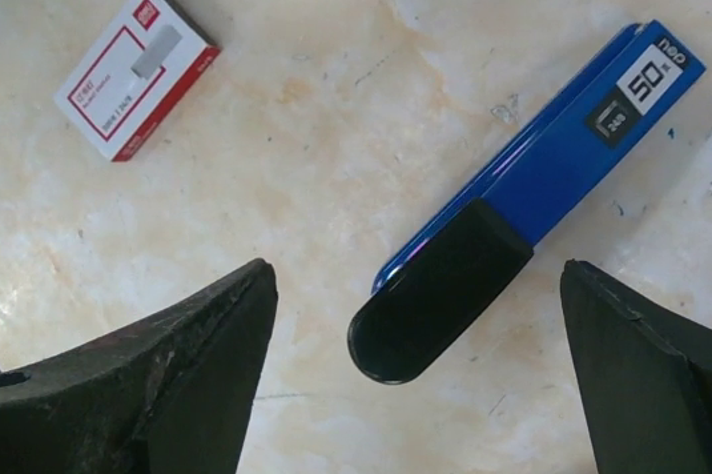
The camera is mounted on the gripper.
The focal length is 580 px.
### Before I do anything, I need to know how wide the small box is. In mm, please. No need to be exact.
41

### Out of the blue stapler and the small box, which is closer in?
blue stapler

